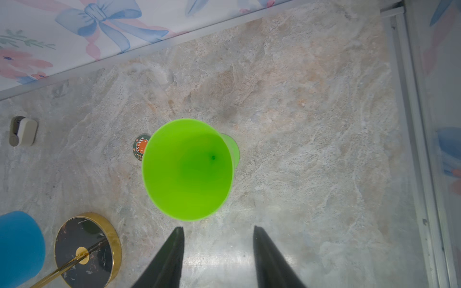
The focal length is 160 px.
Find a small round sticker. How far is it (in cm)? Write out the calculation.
Pixel: (140, 144)
Opposite edges: (135, 156), (144, 134)
Apparent span = sqrt((144 - 135)**2 + (156 - 134)**2) = 24 px
Actual span ~ 4.6 cm
Distance = focal length * actual span / apparent span = 160 * 4.6 / 24 = 30.7 cm
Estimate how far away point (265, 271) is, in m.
0.071
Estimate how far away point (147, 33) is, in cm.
31.9
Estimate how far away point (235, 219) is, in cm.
29.6
